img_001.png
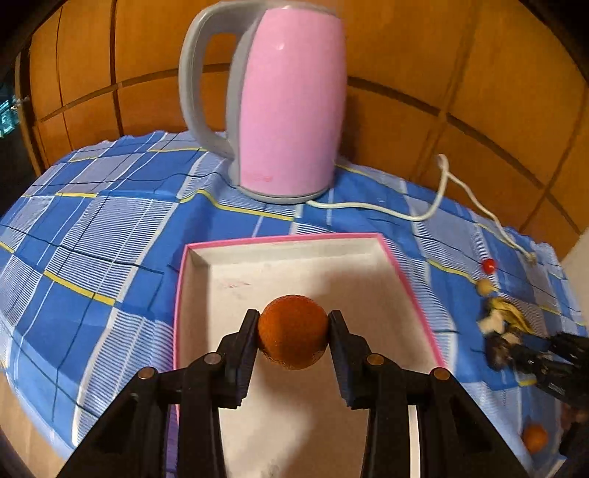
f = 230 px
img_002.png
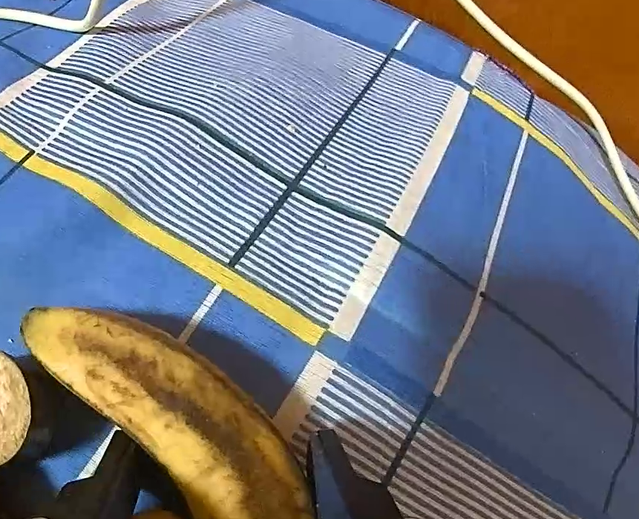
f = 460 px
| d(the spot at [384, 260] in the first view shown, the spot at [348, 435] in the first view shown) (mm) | 159 |
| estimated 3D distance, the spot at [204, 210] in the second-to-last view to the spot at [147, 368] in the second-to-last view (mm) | 204 |
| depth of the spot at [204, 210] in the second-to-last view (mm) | 241 |
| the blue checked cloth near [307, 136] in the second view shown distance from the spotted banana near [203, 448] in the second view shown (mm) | 128 |
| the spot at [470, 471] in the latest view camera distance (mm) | 132 |
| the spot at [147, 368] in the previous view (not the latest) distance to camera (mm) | 66 |
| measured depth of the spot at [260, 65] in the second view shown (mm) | 197 |
